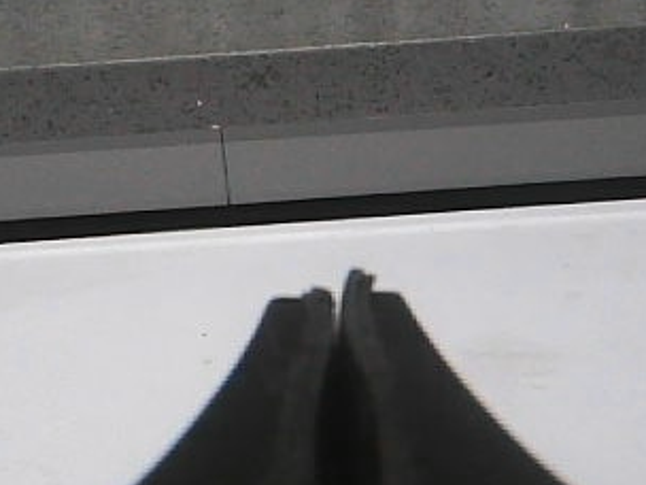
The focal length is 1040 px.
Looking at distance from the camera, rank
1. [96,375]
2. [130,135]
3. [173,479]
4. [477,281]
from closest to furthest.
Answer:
[173,479]
[96,375]
[477,281]
[130,135]

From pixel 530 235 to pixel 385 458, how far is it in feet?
1.456

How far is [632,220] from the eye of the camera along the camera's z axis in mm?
522

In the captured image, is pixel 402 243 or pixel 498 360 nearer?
pixel 498 360

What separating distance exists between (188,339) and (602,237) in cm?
20.6

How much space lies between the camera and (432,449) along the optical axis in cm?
8.6

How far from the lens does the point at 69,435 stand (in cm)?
41.4

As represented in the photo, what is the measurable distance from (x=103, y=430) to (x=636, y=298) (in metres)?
0.233

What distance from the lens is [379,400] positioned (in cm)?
9.6

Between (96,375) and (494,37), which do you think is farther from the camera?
(494,37)

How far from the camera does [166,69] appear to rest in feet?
1.639

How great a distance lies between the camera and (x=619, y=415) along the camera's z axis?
1.311ft

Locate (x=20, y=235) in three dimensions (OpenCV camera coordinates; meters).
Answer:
(-0.160, -0.004, 0.557)

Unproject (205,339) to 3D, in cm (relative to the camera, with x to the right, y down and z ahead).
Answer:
(-5.1, 4.2, 46.3)

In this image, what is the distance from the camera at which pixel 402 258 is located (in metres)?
0.509

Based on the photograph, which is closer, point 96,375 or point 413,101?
point 96,375

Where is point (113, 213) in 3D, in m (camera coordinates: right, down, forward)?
(-0.111, -0.015, 0.554)

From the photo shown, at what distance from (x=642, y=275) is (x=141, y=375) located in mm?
228

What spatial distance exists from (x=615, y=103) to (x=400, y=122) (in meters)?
0.106

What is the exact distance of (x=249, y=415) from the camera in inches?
3.72

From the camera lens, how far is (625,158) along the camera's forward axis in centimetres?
53.6

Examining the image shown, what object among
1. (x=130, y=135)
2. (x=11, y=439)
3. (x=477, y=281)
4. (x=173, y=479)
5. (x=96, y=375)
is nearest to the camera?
(x=173, y=479)
